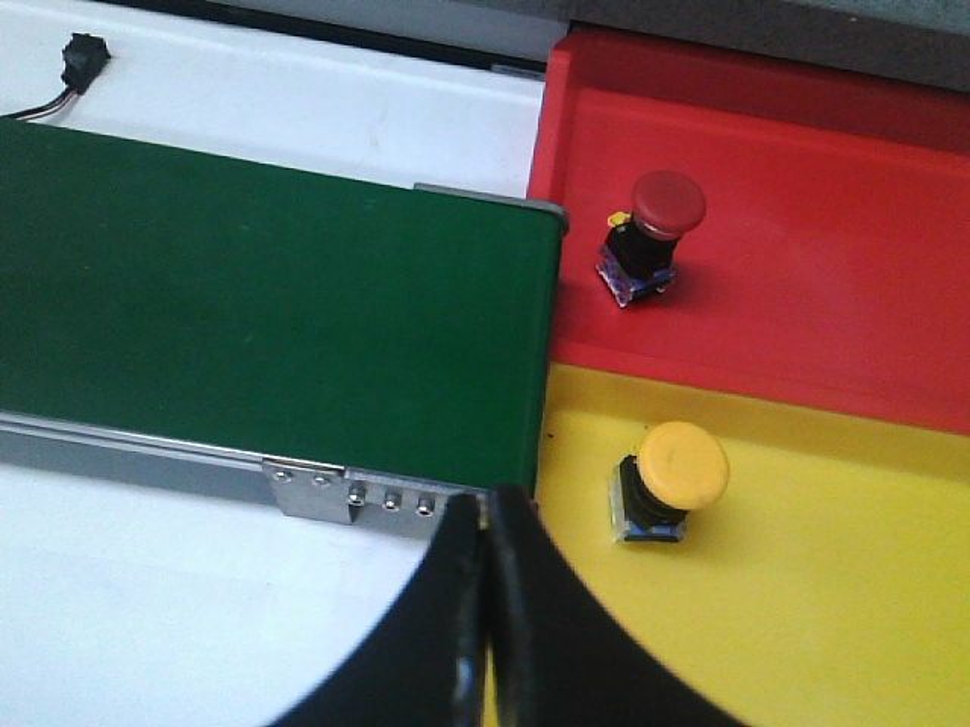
| gripper tip distance to the red tray @ (820,294) | 0.389 m |
| gripper tip distance to the yellow button @ (682,462) | 0.211 m |
| gripper tip distance to the yellow tray @ (810,605) | 0.298 m |
| gripper tip distance to the red button @ (669,197) | 0.291 m |
